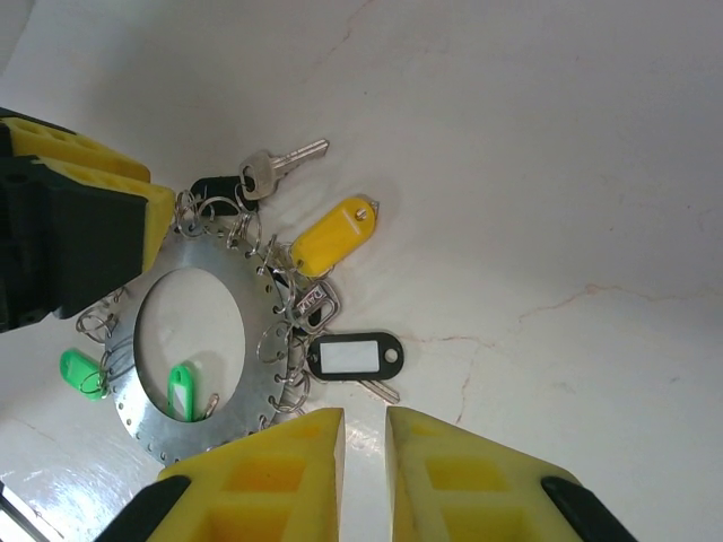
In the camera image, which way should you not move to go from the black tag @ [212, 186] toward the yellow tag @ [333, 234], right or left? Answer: Left
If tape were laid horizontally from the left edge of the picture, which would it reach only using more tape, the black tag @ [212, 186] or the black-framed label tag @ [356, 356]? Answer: The black-framed label tag
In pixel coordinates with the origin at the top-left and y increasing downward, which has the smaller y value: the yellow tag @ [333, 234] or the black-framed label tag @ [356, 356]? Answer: The yellow tag
